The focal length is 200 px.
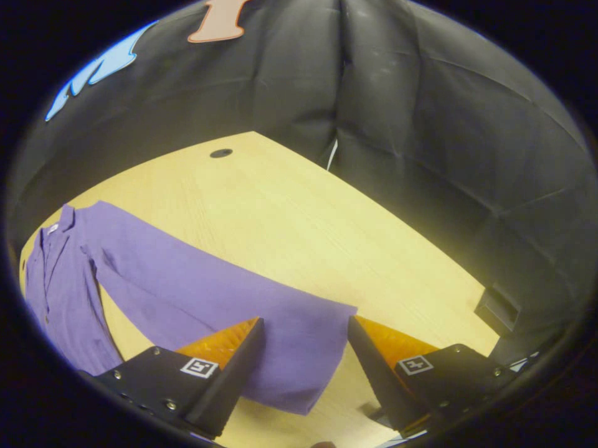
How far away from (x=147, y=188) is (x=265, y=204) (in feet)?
0.819

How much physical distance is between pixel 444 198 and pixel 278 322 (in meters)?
0.490

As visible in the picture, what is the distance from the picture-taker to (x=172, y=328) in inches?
5.24

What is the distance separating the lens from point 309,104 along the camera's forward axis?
481mm

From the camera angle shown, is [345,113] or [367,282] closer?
[367,282]

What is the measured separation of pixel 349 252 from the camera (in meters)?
0.214

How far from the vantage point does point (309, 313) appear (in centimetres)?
15.9

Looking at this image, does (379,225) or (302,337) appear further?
(379,225)

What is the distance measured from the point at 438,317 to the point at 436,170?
406 millimetres

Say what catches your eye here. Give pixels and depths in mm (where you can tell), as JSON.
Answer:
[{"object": "purple button-front jacket", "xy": [63, 274]}, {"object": "light wooden table", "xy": [306, 218], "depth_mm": 251}]

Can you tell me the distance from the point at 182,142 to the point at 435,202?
706 millimetres

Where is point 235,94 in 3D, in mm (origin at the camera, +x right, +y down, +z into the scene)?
(-182, -413, 432)

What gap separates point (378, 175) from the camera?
521 mm

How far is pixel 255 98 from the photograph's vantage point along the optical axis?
0.457 meters

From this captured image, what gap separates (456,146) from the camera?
0.321m

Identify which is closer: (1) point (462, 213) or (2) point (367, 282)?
(2) point (367, 282)

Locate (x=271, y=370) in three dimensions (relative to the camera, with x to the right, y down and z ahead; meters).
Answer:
(-0.024, 0.132, 0.118)

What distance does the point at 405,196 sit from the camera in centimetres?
48.9
